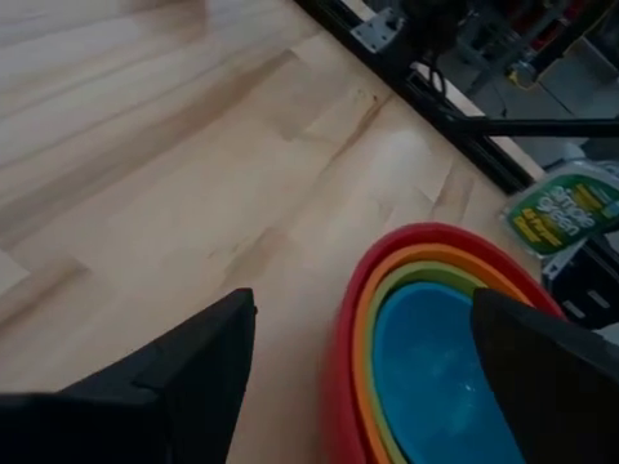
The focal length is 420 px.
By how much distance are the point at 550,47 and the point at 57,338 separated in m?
4.136

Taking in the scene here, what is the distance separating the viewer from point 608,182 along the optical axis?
500 mm

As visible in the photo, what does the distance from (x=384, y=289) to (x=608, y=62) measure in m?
6.056

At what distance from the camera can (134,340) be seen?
282mm

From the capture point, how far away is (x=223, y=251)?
1.150 ft

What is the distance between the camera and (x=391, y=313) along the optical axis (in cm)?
29.9

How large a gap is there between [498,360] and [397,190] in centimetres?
43.9

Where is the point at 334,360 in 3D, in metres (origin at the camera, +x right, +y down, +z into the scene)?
(0.015, 0.074, 0.239)

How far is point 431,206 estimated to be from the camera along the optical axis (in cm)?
53.7

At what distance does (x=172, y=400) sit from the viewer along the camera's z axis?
2.42 inches

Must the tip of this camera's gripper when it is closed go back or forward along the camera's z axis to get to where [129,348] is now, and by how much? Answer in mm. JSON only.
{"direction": "forward", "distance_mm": 170}

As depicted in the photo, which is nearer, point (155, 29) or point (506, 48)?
point (155, 29)

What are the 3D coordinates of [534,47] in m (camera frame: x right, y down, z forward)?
(1.895, -1.559, 3.404)

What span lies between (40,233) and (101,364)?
3.88 inches

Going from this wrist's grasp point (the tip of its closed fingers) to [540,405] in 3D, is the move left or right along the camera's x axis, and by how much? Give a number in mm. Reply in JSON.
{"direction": "right", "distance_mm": 28}

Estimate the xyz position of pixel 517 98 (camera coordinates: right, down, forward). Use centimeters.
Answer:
(174.8, -112.0, 340.5)

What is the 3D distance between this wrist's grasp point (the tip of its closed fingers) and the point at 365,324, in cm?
15.9

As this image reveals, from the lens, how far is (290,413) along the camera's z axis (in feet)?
1.010

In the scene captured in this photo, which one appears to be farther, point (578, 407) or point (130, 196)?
point (130, 196)

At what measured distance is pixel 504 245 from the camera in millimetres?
577

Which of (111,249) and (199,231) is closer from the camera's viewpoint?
(111,249)

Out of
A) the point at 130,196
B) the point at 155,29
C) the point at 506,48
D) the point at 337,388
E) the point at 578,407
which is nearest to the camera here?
the point at 578,407

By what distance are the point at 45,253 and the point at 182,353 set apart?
0.867ft

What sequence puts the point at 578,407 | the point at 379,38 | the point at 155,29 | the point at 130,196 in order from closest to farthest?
1. the point at 578,407
2. the point at 130,196
3. the point at 155,29
4. the point at 379,38

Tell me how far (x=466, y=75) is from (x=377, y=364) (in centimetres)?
339.1

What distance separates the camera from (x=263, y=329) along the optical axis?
332 millimetres

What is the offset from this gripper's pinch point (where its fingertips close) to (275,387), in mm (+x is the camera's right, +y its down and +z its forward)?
(-41, 96, 204)
